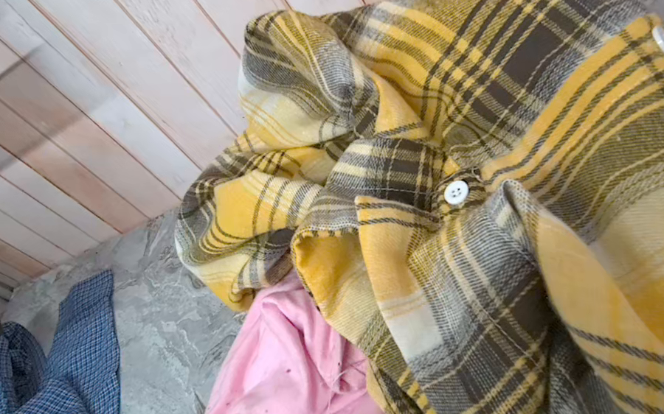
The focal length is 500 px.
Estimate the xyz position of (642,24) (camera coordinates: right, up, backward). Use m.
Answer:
(0.126, 0.068, -0.204)

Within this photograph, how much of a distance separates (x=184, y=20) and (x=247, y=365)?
1.107 feet

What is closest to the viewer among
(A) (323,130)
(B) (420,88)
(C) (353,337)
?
(C) (353,337)

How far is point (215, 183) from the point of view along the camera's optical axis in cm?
35.8

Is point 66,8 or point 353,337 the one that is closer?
point 353,337

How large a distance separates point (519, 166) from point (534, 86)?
0.036 meters

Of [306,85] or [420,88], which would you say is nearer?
[420,88]

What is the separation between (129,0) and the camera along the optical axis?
50.4 cm

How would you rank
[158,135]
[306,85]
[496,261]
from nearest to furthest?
[496,261] < [306,85] < [158,135]

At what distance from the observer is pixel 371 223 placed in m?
0.232

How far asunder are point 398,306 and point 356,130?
105mm

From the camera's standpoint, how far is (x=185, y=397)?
46.6 centimetres

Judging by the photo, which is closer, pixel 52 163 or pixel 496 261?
pixel 496 261

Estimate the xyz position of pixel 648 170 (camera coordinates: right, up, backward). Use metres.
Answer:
(0.118, 0.012, -0.185)

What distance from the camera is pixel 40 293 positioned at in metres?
0.768

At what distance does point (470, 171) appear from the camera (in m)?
0.262

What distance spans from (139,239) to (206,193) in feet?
1.181

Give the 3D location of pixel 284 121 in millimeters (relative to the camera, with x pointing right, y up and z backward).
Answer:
(-33, 54, -351)

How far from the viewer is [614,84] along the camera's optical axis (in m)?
0.203

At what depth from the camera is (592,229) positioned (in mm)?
203

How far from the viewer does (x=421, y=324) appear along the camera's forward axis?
0.215 m

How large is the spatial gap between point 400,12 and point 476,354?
17.4cm

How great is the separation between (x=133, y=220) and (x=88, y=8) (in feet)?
1.010
